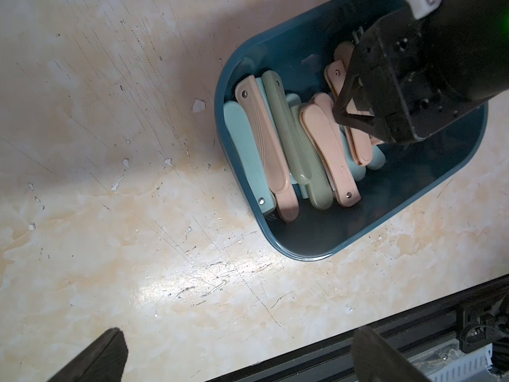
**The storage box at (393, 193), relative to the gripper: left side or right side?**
right

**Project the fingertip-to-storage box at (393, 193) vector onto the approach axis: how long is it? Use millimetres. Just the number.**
148

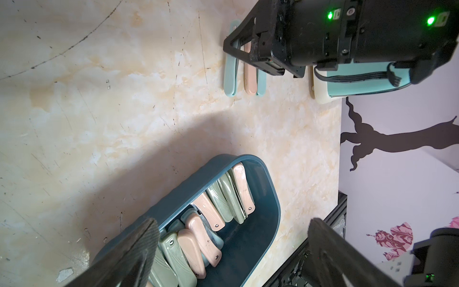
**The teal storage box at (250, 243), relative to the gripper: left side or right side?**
right

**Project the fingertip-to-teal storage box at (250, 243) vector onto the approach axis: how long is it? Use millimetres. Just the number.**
105

